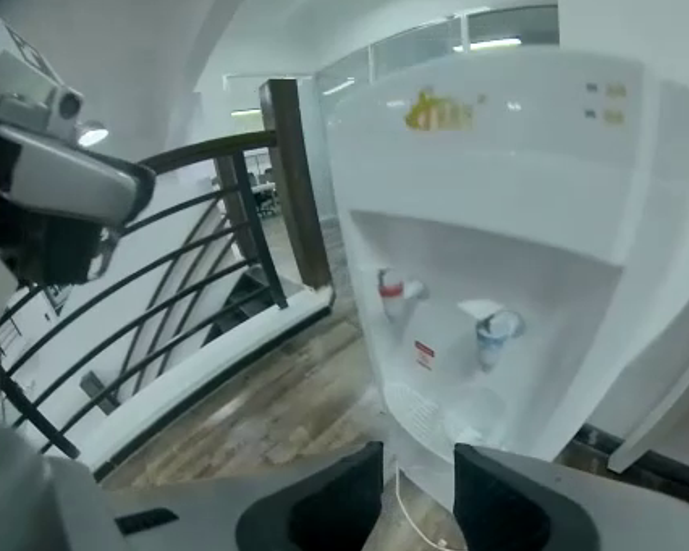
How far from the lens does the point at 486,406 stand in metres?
0.226

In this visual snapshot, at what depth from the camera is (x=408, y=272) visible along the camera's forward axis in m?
0.250

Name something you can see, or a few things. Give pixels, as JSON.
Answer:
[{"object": "clear plastic cup", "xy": [479, 414]}]

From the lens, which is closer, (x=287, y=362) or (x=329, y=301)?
(x=287, y=362)

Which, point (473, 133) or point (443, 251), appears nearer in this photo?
point (473, 133)

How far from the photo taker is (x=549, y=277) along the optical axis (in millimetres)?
117

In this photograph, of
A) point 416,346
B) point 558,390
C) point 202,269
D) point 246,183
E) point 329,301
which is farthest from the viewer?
point 202,269

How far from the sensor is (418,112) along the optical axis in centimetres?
15.0

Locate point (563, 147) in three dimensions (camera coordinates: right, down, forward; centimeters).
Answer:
(9.8, -6.9, 8.4)

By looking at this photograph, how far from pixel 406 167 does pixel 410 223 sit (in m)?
0.048

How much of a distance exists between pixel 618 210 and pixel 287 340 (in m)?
1.398

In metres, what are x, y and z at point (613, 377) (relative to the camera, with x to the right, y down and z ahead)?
(0.167, 0.058, 0.083)

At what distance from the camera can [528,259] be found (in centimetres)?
12.5

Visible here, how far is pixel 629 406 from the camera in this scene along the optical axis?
289mm

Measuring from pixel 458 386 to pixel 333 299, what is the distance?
1.362m

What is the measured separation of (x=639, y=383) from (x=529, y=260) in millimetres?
651

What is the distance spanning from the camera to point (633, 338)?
7.2 centimetres

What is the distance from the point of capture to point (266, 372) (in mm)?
1145
